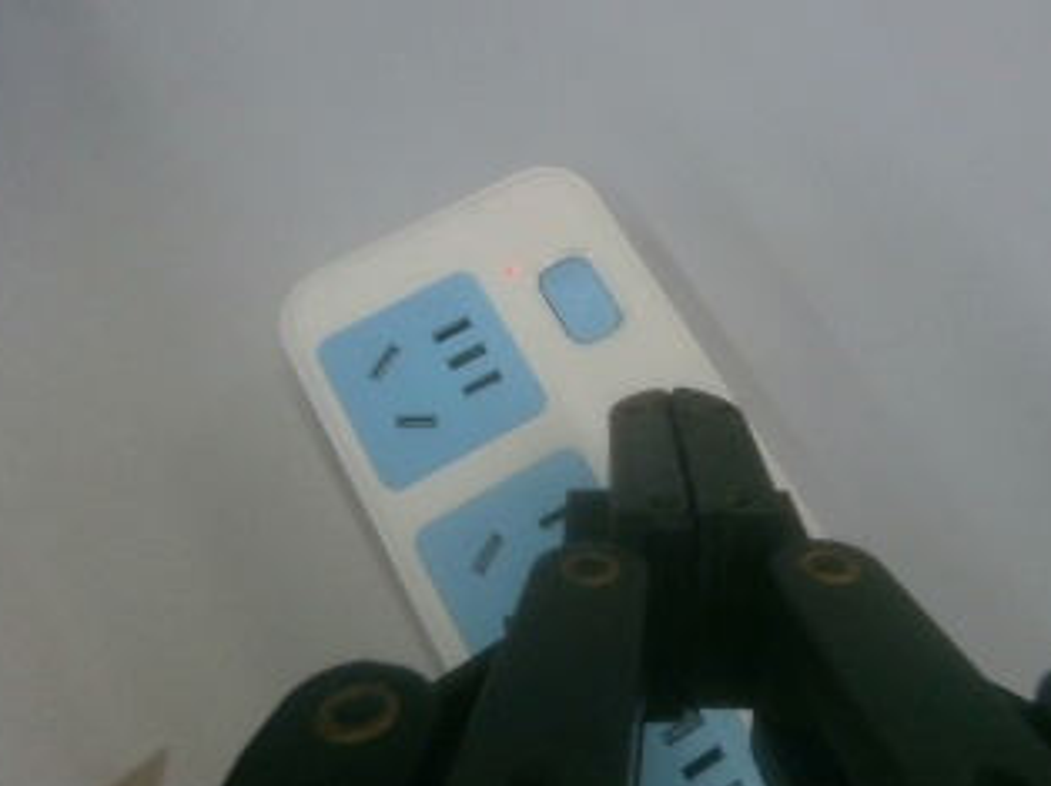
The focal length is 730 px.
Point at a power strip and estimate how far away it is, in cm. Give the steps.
Pixel: (473, 336)
Edges: (356, 483), (680, 321)
Span in the image = sqrt((680 - 356)**2 + (483 - 321)**2) = 362 px
Actual span ~ 7.0 cm
Distance = focal length * actual span / span in the image = 730 * 7.0 / 362 = 14.1 cm
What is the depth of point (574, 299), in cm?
14.7
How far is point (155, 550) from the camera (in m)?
0.158
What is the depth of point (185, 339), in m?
0.171
